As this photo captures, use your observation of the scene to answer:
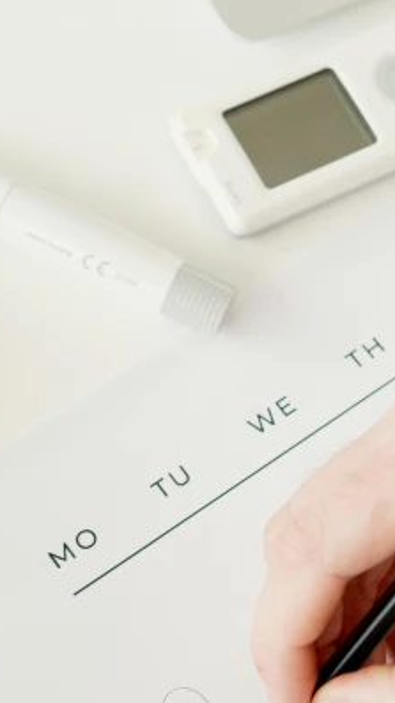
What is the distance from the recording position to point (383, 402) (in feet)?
1.53

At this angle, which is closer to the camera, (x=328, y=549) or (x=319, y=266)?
(x=328, y=549)

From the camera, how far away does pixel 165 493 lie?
444mm

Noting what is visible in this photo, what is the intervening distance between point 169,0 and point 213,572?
0.24m

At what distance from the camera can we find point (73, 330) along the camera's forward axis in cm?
47

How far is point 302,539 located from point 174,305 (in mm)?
104

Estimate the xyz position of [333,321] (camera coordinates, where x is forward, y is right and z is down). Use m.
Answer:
(0.48, 0.05, -0.01)

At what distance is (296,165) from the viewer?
0.49m

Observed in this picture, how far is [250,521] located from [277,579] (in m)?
0.04

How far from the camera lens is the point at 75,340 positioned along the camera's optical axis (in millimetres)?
469

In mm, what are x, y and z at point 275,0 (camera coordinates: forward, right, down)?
(513, 31, -141)

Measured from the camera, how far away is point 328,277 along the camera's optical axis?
1.60 feet

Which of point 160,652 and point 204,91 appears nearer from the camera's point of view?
point 160,652

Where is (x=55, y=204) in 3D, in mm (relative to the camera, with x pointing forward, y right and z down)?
(469, -52, -54)

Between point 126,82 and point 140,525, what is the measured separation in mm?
184

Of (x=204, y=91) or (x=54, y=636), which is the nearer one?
(x=54, y=636)

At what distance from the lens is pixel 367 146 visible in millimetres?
495

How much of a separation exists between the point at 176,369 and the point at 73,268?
0.05 metres

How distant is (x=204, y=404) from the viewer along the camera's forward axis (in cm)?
46

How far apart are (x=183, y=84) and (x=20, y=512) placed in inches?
7.5

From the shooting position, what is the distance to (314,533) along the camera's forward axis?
41 centimetres
